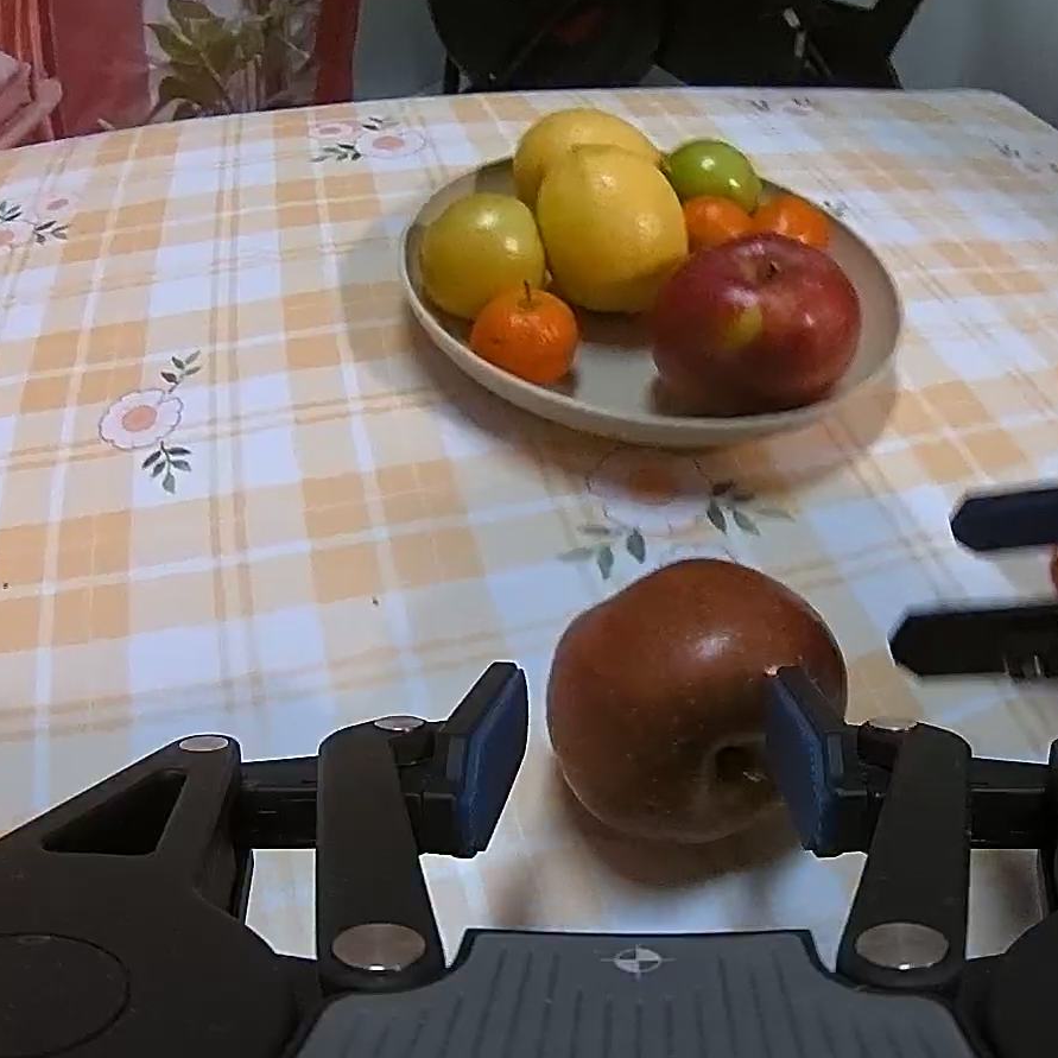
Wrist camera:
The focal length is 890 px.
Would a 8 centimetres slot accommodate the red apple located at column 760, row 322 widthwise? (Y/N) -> Y
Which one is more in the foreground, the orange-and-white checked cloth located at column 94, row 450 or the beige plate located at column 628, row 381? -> the orange-and-white checked cloth
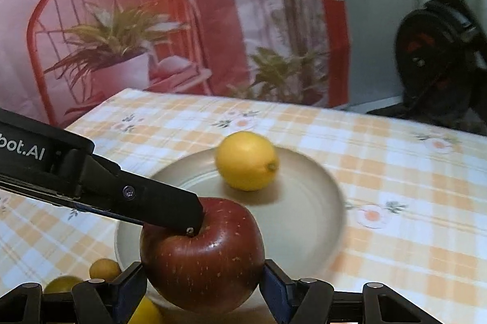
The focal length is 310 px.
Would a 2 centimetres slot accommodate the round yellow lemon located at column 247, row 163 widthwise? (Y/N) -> N
